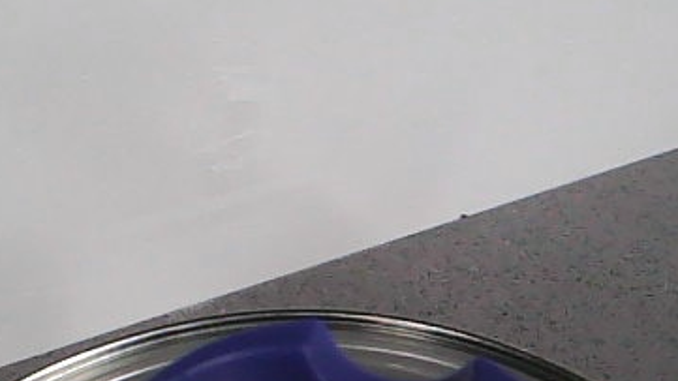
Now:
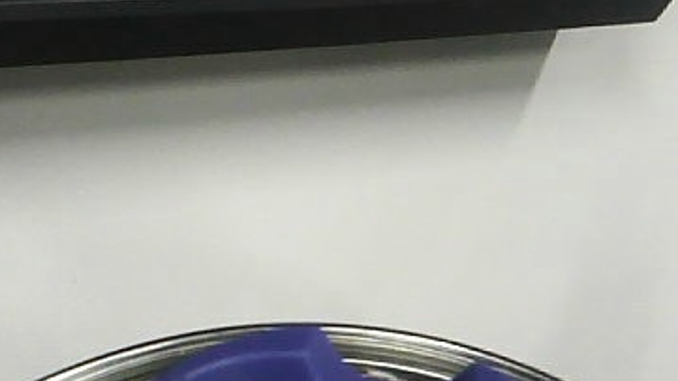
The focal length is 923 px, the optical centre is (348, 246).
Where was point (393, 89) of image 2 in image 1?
out of view
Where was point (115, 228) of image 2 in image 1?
out of view
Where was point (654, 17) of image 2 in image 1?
out of view
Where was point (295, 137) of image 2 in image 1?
out of view
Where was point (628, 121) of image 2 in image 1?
out of view
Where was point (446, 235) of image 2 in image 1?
out of view
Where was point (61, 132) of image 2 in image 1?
out of view
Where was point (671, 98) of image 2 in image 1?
out of view
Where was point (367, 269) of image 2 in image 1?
out of view
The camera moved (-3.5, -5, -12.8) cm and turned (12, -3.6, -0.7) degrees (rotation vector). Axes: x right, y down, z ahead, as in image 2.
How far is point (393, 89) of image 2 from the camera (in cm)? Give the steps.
Same point in image 1: out of view, so can't triangulate
Estimated depth: about 46.3 cm
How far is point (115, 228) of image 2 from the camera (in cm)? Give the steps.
Same point in image 1: out of view, so can't triangulate
Estimated depth: about 41.7 cm
